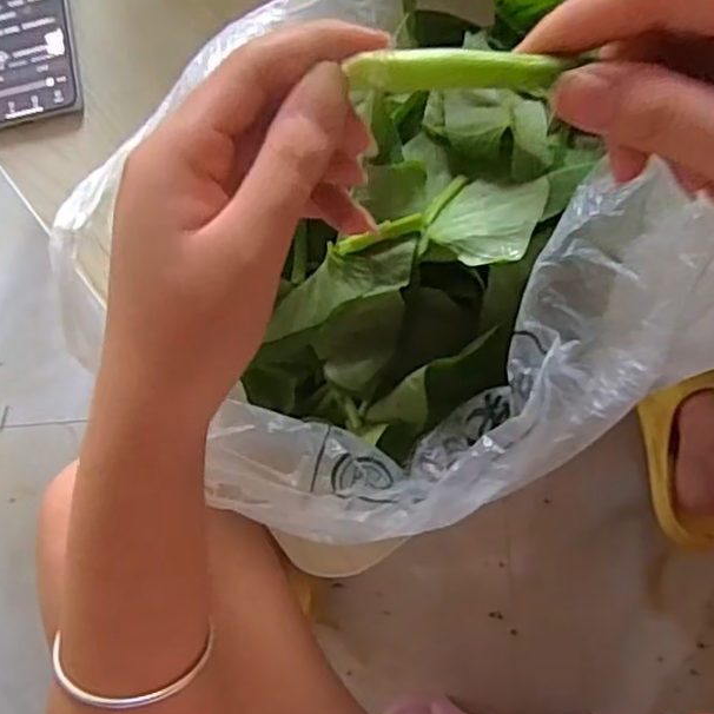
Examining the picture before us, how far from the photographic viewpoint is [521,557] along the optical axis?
82.4 cm

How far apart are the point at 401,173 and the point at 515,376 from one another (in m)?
0.10

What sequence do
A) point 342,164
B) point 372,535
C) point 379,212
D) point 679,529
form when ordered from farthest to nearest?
point 679,529
point 379,212
point 372,535
point 342,164

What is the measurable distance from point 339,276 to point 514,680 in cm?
64.0

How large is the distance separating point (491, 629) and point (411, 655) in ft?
0.31

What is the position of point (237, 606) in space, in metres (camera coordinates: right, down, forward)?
(-0.060, 0.125, 0.348)

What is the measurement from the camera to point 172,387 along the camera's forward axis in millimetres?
219

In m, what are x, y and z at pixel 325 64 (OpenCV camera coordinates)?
(-0.010, -0.084, 0.225)

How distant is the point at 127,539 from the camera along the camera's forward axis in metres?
0.24

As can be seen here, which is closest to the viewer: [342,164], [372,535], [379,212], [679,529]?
[342,164]

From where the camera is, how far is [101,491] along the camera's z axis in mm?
236

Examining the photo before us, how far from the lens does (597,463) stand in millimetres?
829

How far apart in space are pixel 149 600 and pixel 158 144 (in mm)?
157

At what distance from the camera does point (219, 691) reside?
317 millimetres

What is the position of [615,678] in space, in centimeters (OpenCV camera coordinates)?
(28.2, 35.6, 79.2)

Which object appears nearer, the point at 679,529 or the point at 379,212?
the point at 379,212

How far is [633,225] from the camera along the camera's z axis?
30.5 centimetres

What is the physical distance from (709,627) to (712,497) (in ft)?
0.61

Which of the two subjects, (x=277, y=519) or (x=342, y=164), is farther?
(x=277, y=519)

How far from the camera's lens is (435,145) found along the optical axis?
1.199 feet

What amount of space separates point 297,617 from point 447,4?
33.4cm

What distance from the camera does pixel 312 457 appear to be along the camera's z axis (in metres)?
0.31

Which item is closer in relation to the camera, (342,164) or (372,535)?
(342,164)
